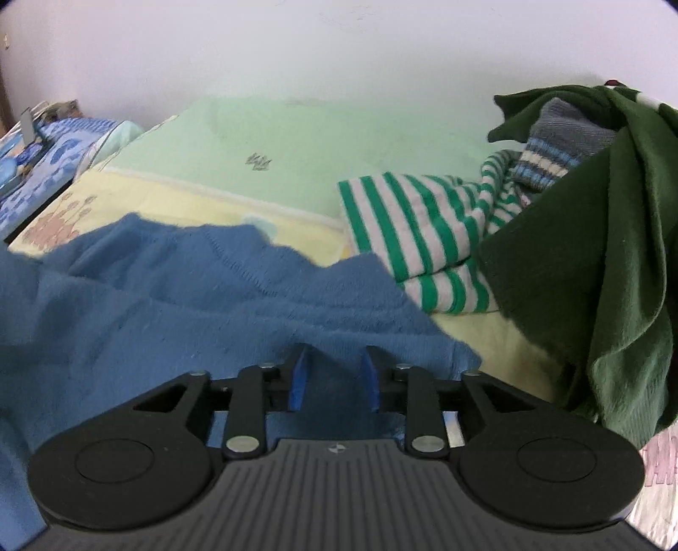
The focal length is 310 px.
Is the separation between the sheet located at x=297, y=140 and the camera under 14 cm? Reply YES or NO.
NO
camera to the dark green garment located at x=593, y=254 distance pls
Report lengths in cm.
13.7 cm
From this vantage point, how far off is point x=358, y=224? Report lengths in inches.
9.1 in
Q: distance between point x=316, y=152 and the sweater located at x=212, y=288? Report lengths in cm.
20.1 cm
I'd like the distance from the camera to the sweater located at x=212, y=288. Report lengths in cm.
19.2 cm
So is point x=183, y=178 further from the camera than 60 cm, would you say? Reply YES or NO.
NO
